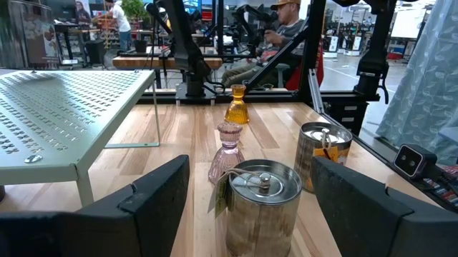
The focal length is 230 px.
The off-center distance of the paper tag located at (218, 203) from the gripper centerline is 1.0 inches to the left.
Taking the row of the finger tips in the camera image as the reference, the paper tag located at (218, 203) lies below it.
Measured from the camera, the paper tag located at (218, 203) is 10.5 inches away.
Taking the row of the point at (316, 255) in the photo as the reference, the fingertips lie above it.
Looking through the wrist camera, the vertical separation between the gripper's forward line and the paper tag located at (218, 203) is 4.6 inches down.
